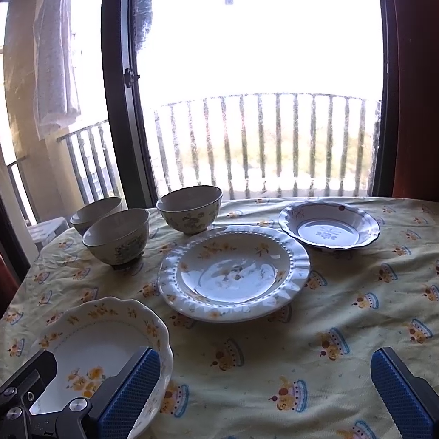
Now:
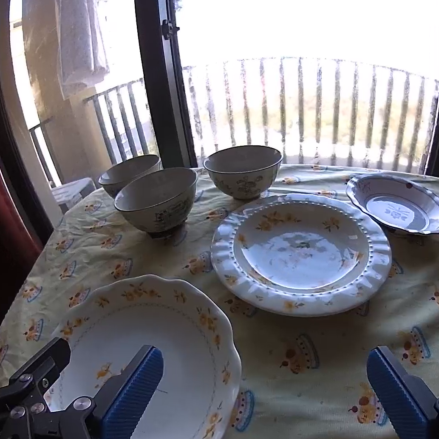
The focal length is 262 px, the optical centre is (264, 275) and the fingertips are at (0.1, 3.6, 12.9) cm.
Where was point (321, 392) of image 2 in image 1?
[244, 385]
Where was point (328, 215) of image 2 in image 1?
[259, 241]
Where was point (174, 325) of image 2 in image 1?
[127, 336]
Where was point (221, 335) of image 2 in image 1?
[160, 340]
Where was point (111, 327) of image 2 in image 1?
[79, 340]
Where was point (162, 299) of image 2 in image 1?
[118, 316]
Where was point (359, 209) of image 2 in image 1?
[286, 234]
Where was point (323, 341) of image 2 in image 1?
[247, 344]
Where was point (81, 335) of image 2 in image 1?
[56, 347]
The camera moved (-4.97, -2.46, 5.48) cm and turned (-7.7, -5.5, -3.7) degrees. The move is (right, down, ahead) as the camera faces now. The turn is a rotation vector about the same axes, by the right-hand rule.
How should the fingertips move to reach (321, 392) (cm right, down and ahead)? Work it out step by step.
Match in image 1: (244, 385)
Lens distortion: too large to triangulate
Depth by eye ≈ 20.2 cm
Right of the camera ≈ 4.8 cm
Down from the camera ≈ 9.9 cm
From the fingertips = (right, down, depth) - fingertips = (4.8, 9.9, 20.2) - (0.1, 3.6, 12.9) = (4.7, 6.3, 7.3) cm
Between the fingers? no
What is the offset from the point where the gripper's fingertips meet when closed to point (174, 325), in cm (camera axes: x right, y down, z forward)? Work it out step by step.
Match in image 1: (127, 336)
Lens distortion: too large to triangulate
Depth by eye ≈ 24.2 cm
Right of the camera ≈ -8.9 cm
Down from the camera ≈ 4.9 cm
From the fingertips = (right, down, depth) - fingertips = (-8.9, 4.9, 24.2) - (0.1, 3.6, 12.9) = (-9.0, 1.3, 11.3) cm
Between the fingers? no
